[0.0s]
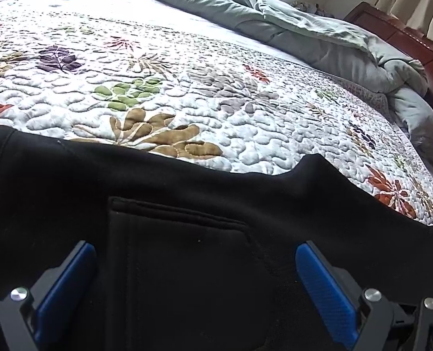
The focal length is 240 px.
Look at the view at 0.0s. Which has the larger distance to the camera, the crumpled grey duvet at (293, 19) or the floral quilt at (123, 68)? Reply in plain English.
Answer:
Looks like the crumpled grey duvet.
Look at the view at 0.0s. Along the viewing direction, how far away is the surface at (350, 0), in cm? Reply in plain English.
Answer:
Its depth is about 147.9 cm.
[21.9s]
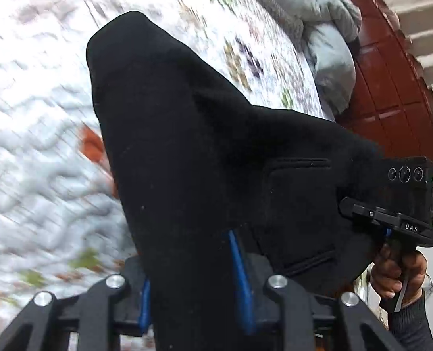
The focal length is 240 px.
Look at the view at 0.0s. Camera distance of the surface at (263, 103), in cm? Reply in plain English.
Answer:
Somewhere near 36.7 cm.
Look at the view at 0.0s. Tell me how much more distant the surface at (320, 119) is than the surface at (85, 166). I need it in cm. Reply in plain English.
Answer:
By about 29.5 cm.
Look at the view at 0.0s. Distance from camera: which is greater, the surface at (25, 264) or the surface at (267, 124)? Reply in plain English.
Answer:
The surface at (267, 124).
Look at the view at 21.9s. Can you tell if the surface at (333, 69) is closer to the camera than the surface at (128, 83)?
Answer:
No
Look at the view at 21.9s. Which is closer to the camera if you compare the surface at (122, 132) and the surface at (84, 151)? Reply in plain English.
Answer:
Closer: the surface at (122, 132)
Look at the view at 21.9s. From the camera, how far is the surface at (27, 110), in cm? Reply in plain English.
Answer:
Somewhere near 11.6 cm.
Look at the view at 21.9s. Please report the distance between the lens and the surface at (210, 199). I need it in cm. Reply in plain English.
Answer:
I'd say 10.9 cm.
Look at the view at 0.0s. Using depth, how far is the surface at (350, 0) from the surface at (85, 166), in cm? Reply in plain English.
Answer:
241.1 cm or so.
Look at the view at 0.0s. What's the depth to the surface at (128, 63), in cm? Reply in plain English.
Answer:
Around 30.6 cm.
